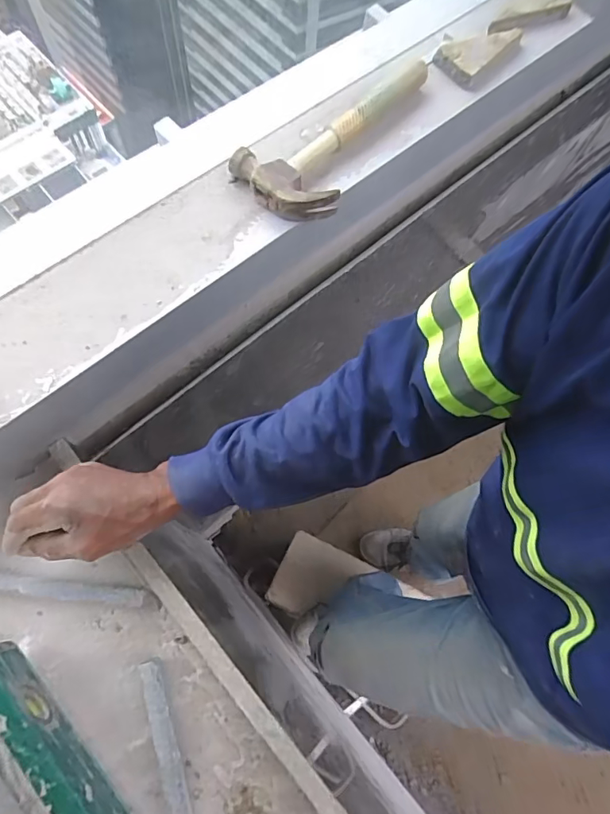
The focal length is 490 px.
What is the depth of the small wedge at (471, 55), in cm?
63.3
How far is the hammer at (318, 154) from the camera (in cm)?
55.8
